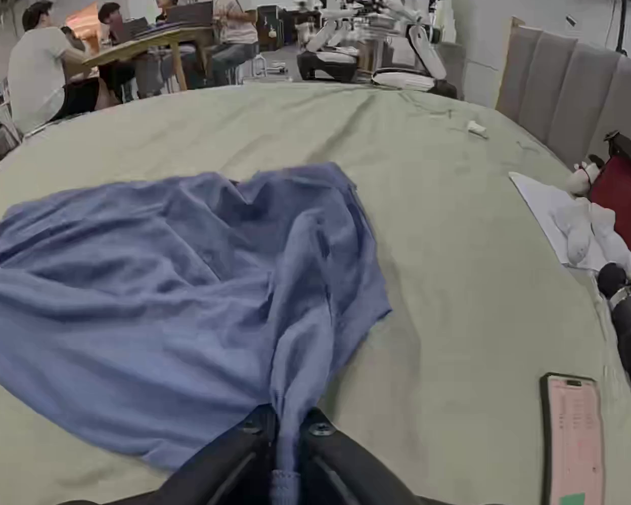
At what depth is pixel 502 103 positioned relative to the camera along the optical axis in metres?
0.80

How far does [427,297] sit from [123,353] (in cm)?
24.1

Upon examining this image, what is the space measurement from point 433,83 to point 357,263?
238.1 centimetres

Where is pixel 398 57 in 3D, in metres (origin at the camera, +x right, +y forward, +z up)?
(1.268, 3.590, 2.902)

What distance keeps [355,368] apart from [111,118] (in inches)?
39.64

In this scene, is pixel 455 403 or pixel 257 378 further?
pixel 455 403

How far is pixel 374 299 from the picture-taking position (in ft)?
0.68

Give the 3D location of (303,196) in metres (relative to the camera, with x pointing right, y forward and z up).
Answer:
(-0.012, 0.278, 0.055)

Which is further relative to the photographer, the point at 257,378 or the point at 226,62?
the point at 226,62

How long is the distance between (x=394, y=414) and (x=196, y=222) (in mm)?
238

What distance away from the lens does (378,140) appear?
472 mm

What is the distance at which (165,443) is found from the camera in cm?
12.6

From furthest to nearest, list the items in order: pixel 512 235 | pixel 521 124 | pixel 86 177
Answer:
1. pixel 521 124
2. pixel 86 177
3. pixel 512 235

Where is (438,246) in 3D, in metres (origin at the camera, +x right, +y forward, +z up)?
(0.127, 0.282, 0.008)

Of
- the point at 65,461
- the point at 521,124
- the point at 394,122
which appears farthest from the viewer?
the point at 521,124

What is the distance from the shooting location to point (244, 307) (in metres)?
0.18

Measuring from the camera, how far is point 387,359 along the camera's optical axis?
194 millimetres

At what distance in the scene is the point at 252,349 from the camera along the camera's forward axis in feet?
0.53

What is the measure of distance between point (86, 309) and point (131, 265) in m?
0.06

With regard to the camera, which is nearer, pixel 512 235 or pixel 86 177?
pixel 512 235

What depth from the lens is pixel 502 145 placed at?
0.55 meters

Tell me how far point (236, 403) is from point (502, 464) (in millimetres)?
187

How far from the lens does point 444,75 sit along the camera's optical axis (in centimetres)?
195.6
